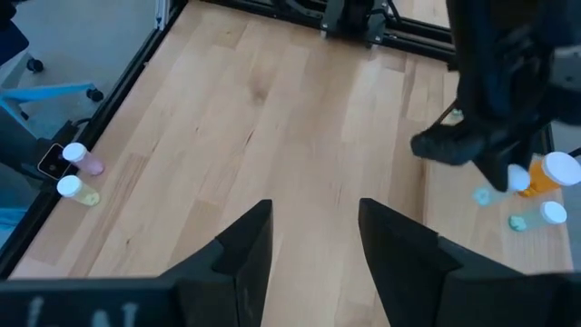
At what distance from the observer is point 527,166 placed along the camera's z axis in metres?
0.297

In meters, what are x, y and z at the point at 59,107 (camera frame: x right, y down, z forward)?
(-1.137, -0.253, 1.429)

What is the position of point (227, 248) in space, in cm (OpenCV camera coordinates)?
(-1.4, 2.0, 6.7)

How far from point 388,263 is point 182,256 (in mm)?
380

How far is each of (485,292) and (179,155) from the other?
0.469m

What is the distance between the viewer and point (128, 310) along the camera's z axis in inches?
1.35

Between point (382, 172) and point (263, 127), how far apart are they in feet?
0.689

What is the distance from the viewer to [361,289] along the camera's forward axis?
1.300ft

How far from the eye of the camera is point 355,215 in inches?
17.35

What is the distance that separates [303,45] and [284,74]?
0.083 m

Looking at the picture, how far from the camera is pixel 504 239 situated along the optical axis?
1.282 ft

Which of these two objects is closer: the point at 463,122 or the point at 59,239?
the point at 463,122

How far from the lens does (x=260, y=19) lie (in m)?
0.610

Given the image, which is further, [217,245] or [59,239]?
[59,239]

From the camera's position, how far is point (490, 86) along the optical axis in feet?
0.816

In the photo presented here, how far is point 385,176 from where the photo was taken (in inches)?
18.57

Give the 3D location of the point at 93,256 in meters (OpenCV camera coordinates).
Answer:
(-0.267, 0.134, 0.396)

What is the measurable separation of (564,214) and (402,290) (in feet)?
1.319

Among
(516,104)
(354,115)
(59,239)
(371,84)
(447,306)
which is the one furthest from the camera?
(371,84)

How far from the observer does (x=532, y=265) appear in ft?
1.239

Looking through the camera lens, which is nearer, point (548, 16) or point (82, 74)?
point (548, 16)

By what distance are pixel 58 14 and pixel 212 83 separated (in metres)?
1.828

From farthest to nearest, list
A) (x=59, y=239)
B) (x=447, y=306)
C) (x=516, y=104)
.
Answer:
(x=59, y=239), (x=516, y=104), (x=447, y=306)
